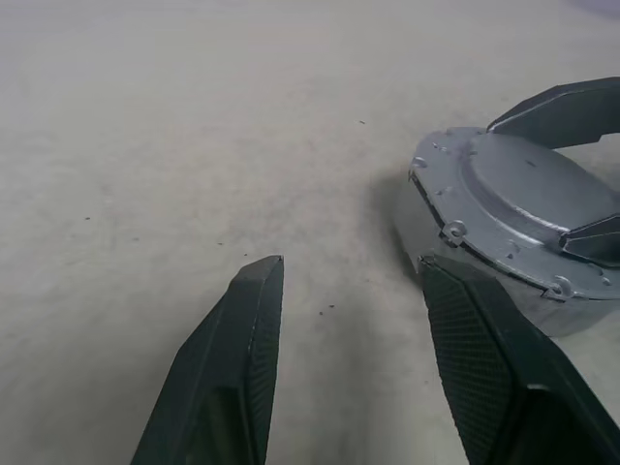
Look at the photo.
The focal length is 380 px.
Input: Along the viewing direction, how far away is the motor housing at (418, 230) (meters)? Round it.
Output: 0.14 m
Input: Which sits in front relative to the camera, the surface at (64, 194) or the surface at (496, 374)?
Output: the surface at (496, 374)
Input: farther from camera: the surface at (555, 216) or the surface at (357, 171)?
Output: the surface at (357, 171)
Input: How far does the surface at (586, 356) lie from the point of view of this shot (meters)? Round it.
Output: 0.13 m
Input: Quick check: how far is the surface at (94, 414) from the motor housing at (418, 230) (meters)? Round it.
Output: 0.11 m
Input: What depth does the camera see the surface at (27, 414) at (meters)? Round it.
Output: 0.09 m
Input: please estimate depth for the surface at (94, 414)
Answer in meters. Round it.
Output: 0.10 m
